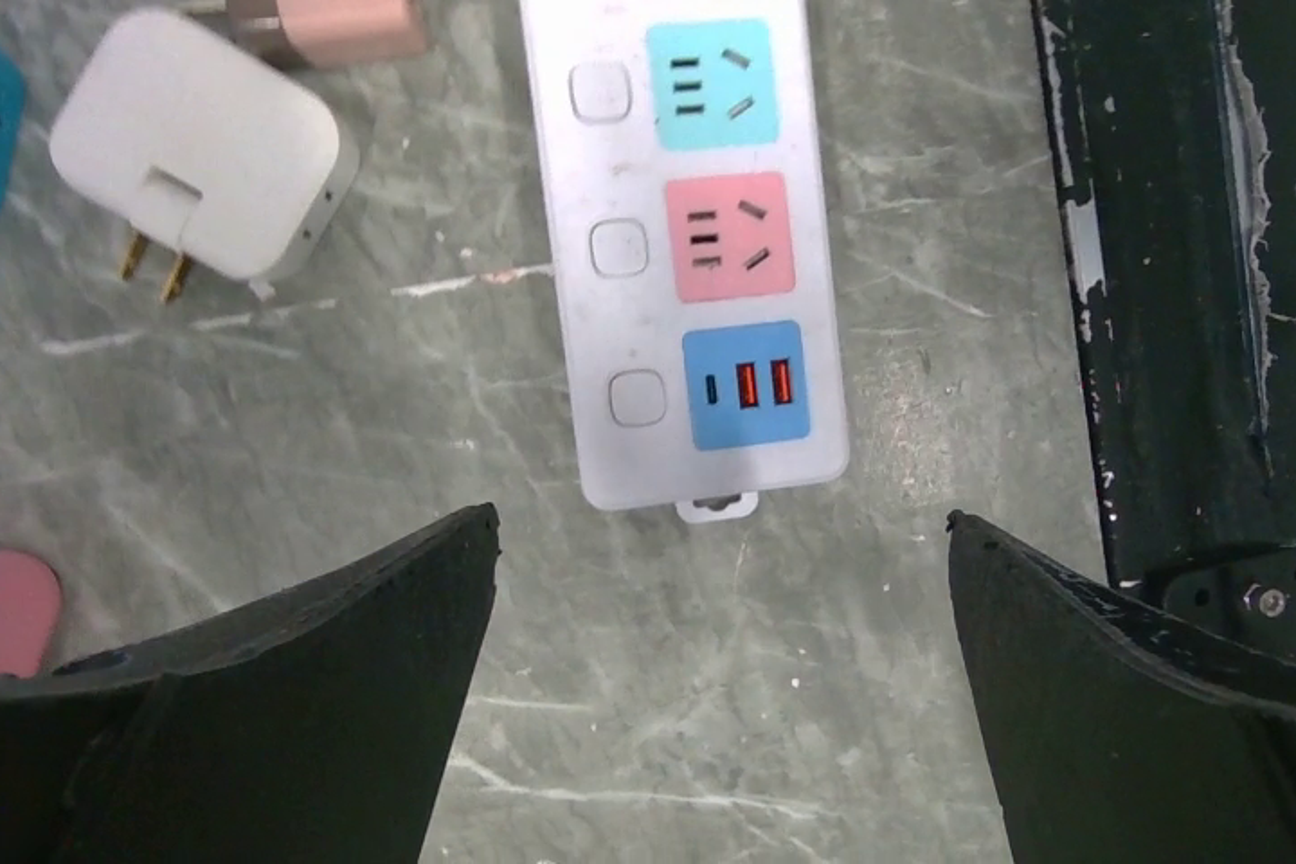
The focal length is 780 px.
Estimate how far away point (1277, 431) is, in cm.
27.6
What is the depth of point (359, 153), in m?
0.230
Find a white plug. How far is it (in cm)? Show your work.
Position in the image: (200, 144)
Edge pixels: (125, 278), (259, 60)
Size in the image = √((259 − 125)² + (278 − 60)²) = 256 px
Physical size ≈ 7.5 cm
Depth = focal length × physical size / size in the image = 780 × 7.5 / 256 = 22.9 cm
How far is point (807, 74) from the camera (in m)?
0.218
